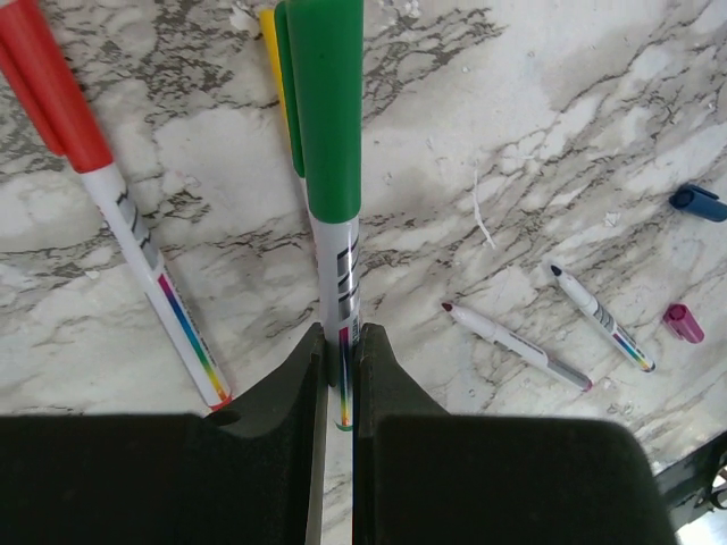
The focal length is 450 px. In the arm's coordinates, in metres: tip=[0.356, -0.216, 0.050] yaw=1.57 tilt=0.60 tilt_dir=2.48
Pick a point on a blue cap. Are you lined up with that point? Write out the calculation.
Blue cap: pixel (693, 199)
Spot straight below the gripper: (317, 294)
Error right in the picture ≈ 0.199 m
Error up in the picture ≈ 0.022 m
Picture right, in the arm's axes = (cos(yaw), sin(yaw)) = (cos(1.57), sin(1.57)) = (0.001, 1.000)
Picture up, in the arm's axes = (-sin(yaw), cos(yaw)) = (-1.000, 0.001)
Move = error right · picture right + error up · picture up = 0.199 · (0.001, 1.000) + 0.022 · (-1.000, 0.001) = (-0.022, 0.199) m
New position = tip + move = (0.356, -0.216) + (-0.022, 0.199) = (0.334, -0.017) m
Length of the move = √((-0.022)² + 0.199²) = 0.200 m
Lined up (within 0.02 m)? 0.200 ≥ 0.02, so no
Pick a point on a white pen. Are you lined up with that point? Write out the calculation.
White pen: pixel (586, 301)
Spot straight below the gripper: (317, 294)
Error right in the picture ≈ 0.141 m
Error up in the picture ≈ -0.027 m
Picture right, in the arm's axes = (cos(yaw), sin(yaw)) = (cos(1.57), sin(1.57)) = (0.001, 1.000)
Picture up, in the arm's axes = (-sin(yaw), cos(yaw)) = (-1.000, 0.001)
Move = error right · picture right + error up · picture up = 0.141 · (0.001, 1.000) + (-0.027) · (-1.000, 0.001) = (0.027, 0.141) m
New position = tip + move = (0.356, -0.216) + (0.027, 0.141) = (0.383, -0.075) m
Length of the move = √(0.027² + 0.141²) = 0.144 m
Lined up (within 0.02 m)? 0.144 ≥ 0.02, so no
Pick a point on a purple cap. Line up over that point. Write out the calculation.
Purple cap: pixel (679, 320)
Spot straight below the gripper: (317, 294)
Error right in the picture ≈ 0.226 m
Error up in the picture ≈ -0.057 m
Picture right, in the arm's axes = (cos(yaw), sin(yaw)) = (cos(1.57), sin(1.57)) = (0.001, 1.000)
Picture up, in the arm's axes = (-sin(yaw), cos(yaw)) = (-1.000, 0.001)
Move = error right · picture right + error up · picture up = 0.226 · (0.001, 1.000) + (-0.057) · (-1.000, 0.001) = (0.057, 0.226) m
New position = tip + move = (0.356, -0.216) + (0.057, 0.226) = (0.413, 0.010) m
Length of the move = √(0.057² + 0.226²) = 0.233 m
Already lined up (within 0.02 m)? 0.233 ≥ 0.02, so no
